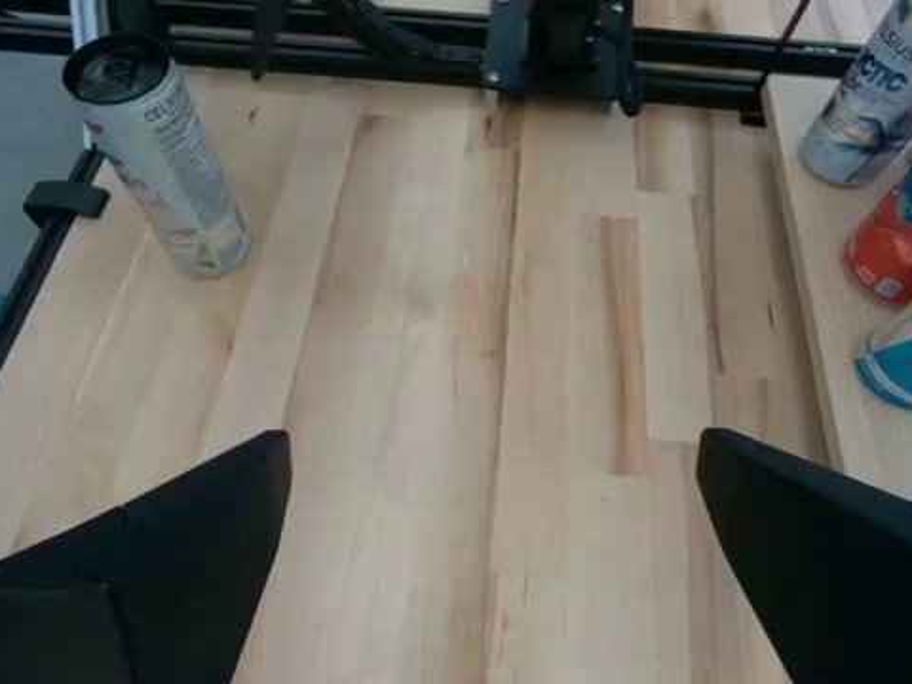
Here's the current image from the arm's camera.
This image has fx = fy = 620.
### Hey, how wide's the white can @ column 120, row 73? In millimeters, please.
My estimate is 55mm.

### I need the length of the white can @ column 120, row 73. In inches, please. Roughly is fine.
I'd guess 6in.

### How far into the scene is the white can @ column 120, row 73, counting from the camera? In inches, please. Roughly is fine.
About 13in from the camera.

